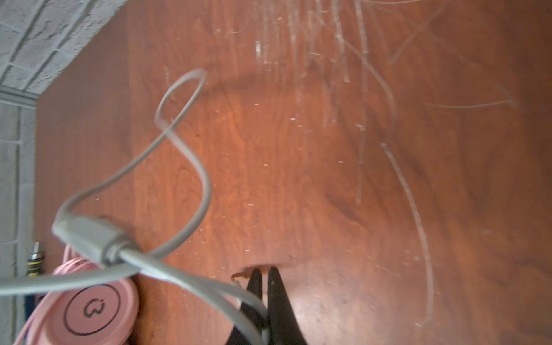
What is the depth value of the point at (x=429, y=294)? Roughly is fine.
roughly 12 cm

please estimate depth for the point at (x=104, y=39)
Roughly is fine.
roughly 37 cm

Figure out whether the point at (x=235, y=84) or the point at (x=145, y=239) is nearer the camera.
the point at (x=235, y=84)

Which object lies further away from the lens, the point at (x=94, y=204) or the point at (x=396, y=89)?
the point at (x=94, y=204)

